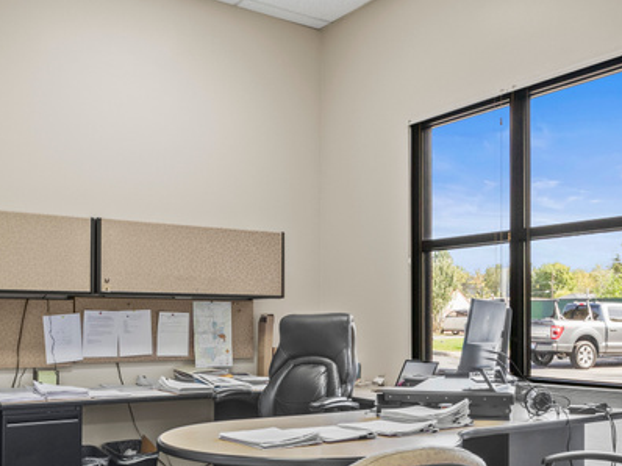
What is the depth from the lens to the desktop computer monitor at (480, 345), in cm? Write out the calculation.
Opposite edges: (493, 299), (484, 372)
True size parallel to the image plane ≈ 34.7 cm
Apparent size = √((493 - 484)² + (372 - 299)²) = 74 px
Focal length ≈ 740 px
Depth = focal length · true size / apparent size = 740 · 34.7 / 74 = 347.0 cm
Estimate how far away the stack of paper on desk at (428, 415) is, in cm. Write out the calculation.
Opposite edges: (375, 430), (471, 420)
True size parallel to the image plane ≈ 36.5 cm
Apparent size = √((471 - 375)² + (430 - 420)²) = 97 px
Depth = focal length · true size / apparent size = 740 · 36.5 / 97 = 278.5 cm
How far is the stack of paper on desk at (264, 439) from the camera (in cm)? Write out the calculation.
Opposite edges: (223, 440), (320, 433)
True size parallel to the image plane ≈ 32.3 cm
Apparent size = √((320 - 223)² + (440 - 433)²) = 97 px
Depth = focal length · true size / apparent size = 740 · 32.3 / 97 = 246.4 cm
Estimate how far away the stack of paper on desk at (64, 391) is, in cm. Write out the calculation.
Opposite edges: (33, 388), (89, 395)
True size parallel to the image plane ≈ 30.5 cm
Apparent size = √((89 - 33)² + (395 - 388)²) = 56 px
Depth = focal length · true size / apparent size = 740 · 30.5 / 56 = 403.0 cm
